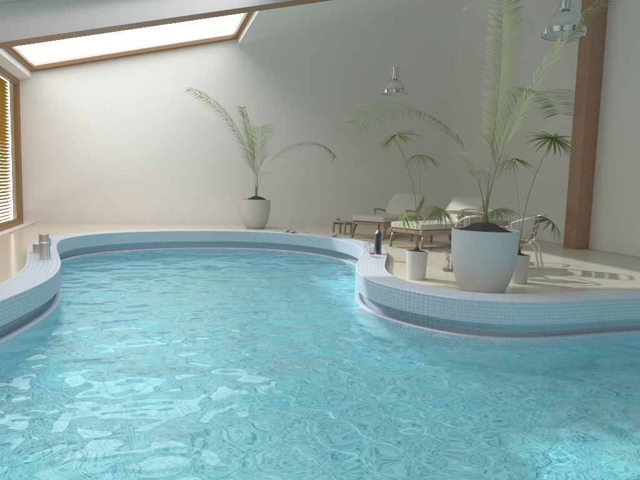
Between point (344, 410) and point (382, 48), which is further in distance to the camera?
point (382, 48)

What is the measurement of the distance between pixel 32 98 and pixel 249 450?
1131cm

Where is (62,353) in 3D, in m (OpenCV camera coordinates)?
(-1.93, 0.85, 4.14)

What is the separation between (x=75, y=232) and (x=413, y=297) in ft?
24.9

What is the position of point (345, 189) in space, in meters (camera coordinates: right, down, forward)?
(0.65, -1.27, 13.83)

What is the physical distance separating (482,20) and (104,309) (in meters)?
11.5

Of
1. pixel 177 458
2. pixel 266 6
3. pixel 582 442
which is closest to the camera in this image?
pixel 177 458

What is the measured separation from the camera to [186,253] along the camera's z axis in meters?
9.83

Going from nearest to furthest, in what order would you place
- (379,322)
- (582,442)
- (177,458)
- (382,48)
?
(177,458) → (582,442) → (379,322) → (382,48)

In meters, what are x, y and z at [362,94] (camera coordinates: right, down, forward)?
(1.04, -3.60, 13.68)

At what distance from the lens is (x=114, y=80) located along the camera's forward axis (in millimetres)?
12065

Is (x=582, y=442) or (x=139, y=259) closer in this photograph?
(x=582, y=442)

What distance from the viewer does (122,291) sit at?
642 centimetres

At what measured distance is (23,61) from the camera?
10596mm

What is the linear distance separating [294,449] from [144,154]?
1077cm

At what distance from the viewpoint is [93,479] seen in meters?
2.44

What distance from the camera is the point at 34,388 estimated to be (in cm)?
345

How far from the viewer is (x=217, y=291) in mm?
6580

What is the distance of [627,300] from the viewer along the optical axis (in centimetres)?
517

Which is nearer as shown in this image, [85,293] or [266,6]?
[85,293]

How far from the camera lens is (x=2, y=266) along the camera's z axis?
20.9 ft

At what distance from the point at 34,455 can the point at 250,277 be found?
16.5ft

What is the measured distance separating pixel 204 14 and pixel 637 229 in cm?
752
